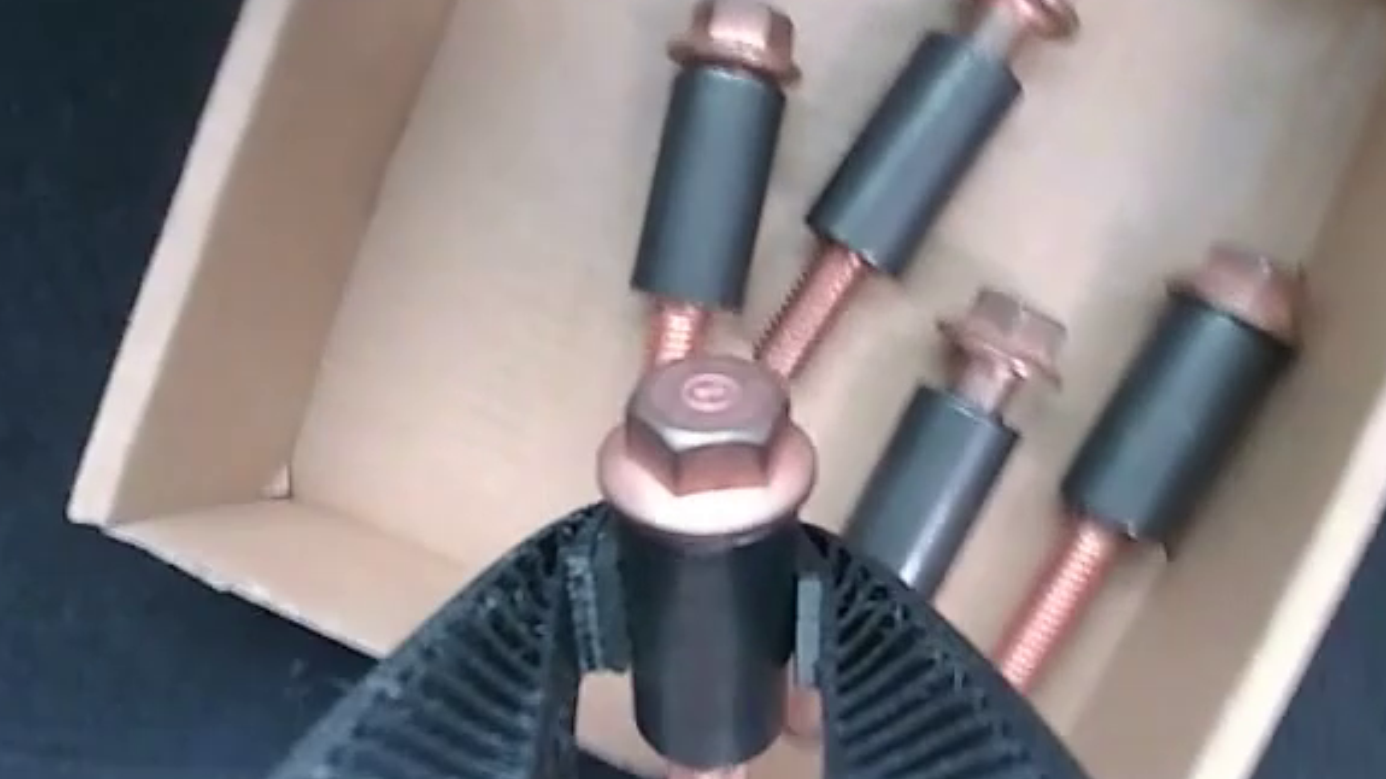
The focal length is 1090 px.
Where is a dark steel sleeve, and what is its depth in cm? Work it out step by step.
Position in the image: (955, 92)
Edges: (850, 249), (981, 52)
Apparent size = sqrt((981 - 850)**2 + (249 - 52)**2) = 237 px
Physical size ~ 3.3 cm
Distance from the camera = focal length * physical size / apparent size = 1090 * 3.3 / 237 = 15.2 cm
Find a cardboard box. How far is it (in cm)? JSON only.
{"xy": [377, 365], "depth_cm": 17.9}
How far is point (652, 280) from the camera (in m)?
0.16
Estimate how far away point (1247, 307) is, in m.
0.15
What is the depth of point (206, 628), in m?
0.20
